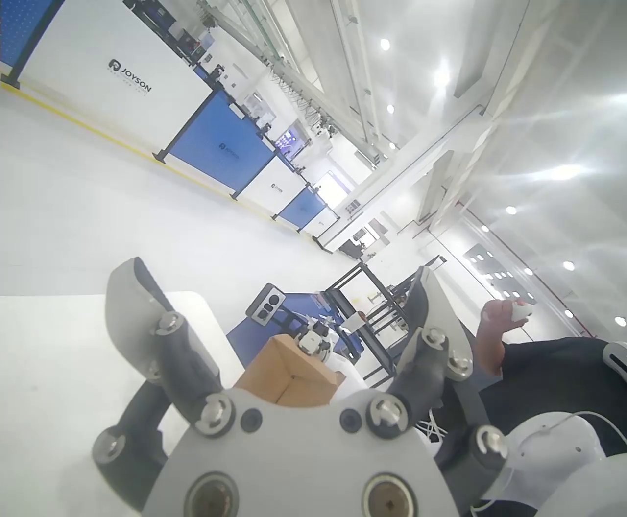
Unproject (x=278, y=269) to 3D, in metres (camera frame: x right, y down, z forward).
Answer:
(-0.384, 0.155, 3.521)

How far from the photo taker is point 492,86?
2.998 metres

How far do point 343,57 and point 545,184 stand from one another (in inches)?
168.96

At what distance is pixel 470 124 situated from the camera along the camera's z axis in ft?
11.874

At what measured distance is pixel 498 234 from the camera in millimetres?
5632

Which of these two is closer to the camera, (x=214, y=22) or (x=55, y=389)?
(x=55, y=389)

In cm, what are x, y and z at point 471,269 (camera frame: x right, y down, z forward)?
(429.1, 28.2, 590.4)

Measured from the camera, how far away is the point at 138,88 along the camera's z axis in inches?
89.62

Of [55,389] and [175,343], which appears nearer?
[175,343]

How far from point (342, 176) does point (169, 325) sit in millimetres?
6839

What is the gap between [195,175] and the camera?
11.129 ft

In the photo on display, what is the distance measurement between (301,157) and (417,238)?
3794 mm

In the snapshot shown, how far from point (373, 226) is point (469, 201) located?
240.0cm

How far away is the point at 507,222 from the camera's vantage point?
5069mm

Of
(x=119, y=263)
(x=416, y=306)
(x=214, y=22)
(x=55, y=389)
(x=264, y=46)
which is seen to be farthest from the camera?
(x=264, y=46)

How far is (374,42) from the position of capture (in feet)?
12.483

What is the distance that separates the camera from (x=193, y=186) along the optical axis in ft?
10.420

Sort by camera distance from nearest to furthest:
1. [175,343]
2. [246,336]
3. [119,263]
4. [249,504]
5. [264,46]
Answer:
[249,504] → [175,343] → [246,336] → [119,263] → [264,46]

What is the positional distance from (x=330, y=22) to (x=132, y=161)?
13.662 ft

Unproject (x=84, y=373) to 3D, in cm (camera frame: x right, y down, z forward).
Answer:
(-40.9, 21.3, 40.6)

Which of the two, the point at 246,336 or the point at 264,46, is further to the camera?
the point at 264,46

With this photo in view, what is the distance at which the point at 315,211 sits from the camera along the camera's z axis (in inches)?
227.90

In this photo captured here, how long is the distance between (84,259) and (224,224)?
1897 millimetres
